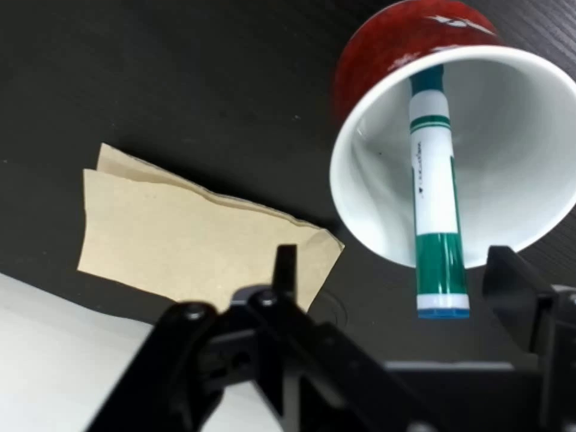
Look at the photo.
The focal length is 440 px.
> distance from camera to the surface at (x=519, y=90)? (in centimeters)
18.6
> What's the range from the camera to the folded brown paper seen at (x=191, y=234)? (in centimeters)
29.6
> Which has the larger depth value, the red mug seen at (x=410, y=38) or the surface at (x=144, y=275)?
surface at (x=144, y=275)
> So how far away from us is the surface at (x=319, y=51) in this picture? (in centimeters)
22.6
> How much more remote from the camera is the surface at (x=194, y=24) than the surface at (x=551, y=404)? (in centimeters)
15.1
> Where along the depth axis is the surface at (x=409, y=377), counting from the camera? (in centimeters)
8.8
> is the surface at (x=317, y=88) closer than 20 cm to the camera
No
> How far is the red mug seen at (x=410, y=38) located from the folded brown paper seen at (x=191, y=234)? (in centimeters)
19.0
